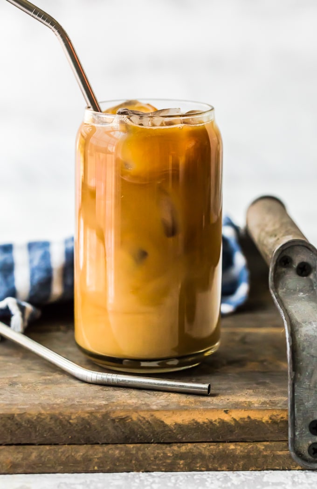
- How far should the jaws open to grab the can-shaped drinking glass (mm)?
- 71 mm.
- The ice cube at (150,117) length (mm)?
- 30 mm.
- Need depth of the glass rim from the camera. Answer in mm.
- 515 mm.
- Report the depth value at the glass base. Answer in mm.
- 485 mm.
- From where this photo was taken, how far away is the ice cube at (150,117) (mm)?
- 464 mm.
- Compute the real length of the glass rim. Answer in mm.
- 66 mm.
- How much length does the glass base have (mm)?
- 67 mm.
